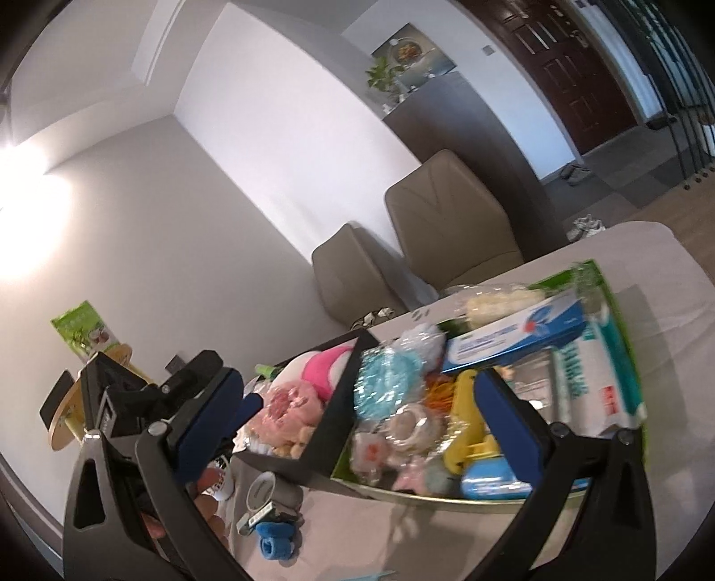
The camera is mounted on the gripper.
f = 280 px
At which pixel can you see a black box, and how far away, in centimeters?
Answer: (344, 380), 30 cm
